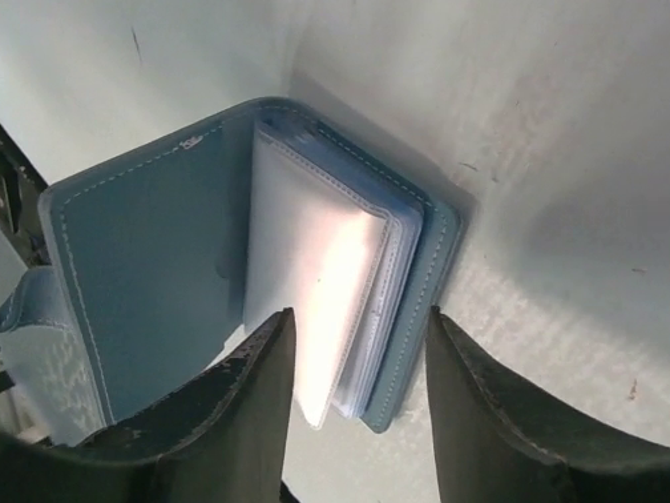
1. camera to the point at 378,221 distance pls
Approximately 15.6 cm.
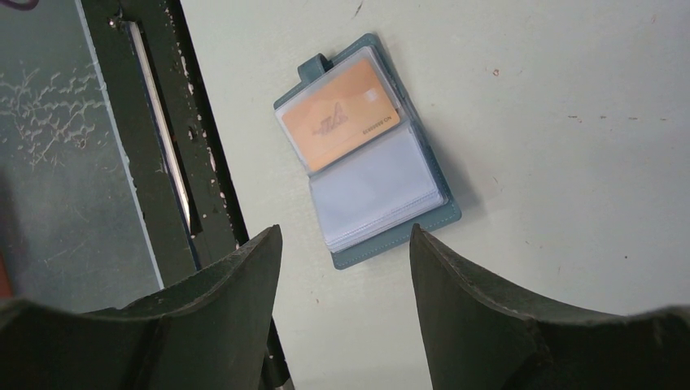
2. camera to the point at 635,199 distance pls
Approximately 21.7 cm.
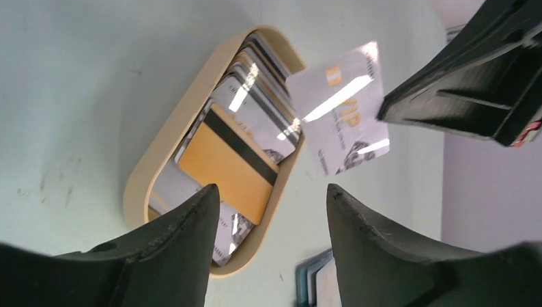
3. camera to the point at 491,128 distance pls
Approximately 18.9 cm.
